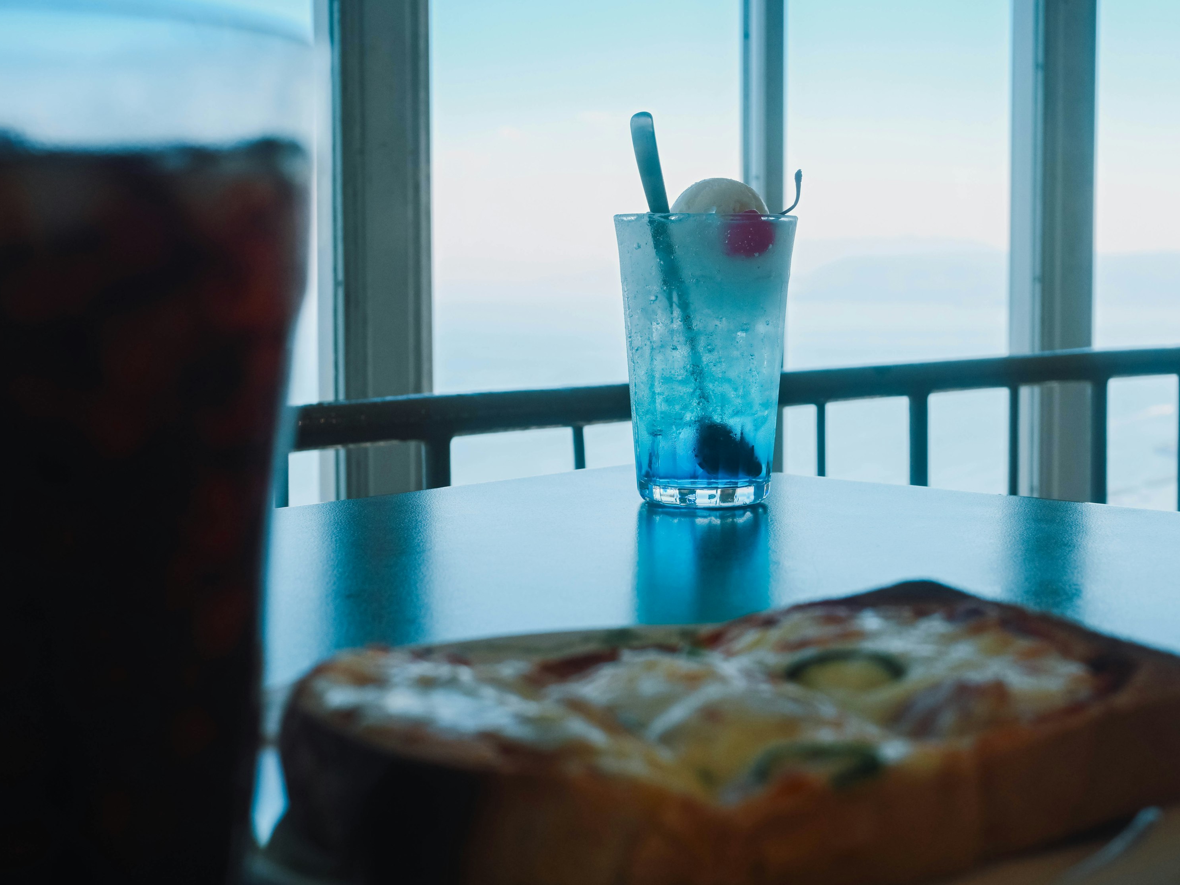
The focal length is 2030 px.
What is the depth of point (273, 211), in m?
0.508
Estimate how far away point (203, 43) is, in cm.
49.3
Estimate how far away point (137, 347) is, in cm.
49.6
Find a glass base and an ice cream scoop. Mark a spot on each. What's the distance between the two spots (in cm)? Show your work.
Glass base: pixel (702, 493), depth ≈ 96.0 cm
Ice cream scoop: pixel (718, 198), depth ≈ 92.5 cm
Gap in the image plane ≈ 13.7 cm
Depth gap = 96.0 - 92.5 = 3.5 cm
Total distance = sqrt(gap in the image plane^2 + depth gap^2) = sqrt(13.7^2 + 3.5^2) = 14.1 cm
